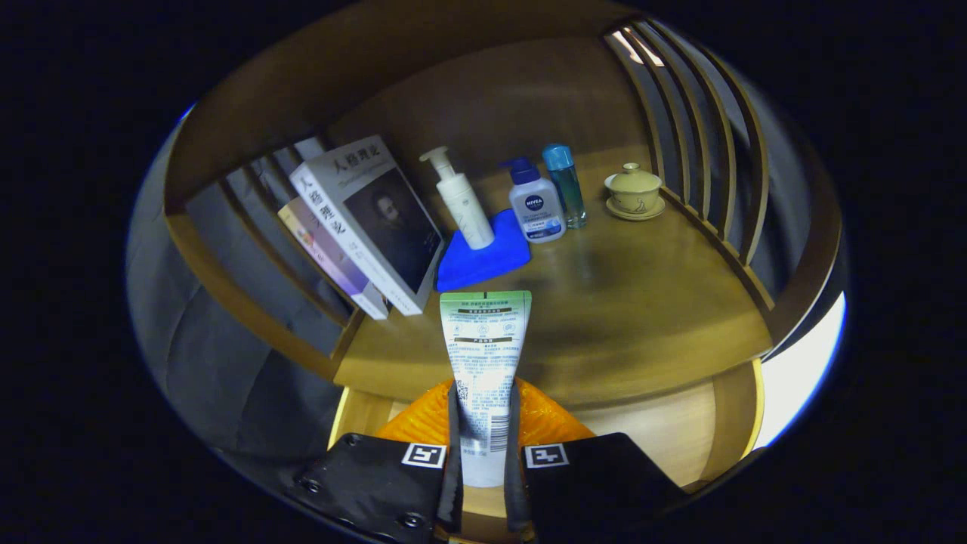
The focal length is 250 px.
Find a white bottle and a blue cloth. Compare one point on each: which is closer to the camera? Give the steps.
White bottle: at (535, 202), depth ~ 28.1 cm
Blue cloth: at (468, 265), depth ~ 31.8 cm
Comparison: 28.1 < 31.8
Closer to the camera: white bottle
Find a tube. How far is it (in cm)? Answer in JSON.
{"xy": [485, 318], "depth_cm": 13.3}
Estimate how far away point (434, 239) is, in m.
0.376
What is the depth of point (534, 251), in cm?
32.4
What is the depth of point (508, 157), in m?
0.339
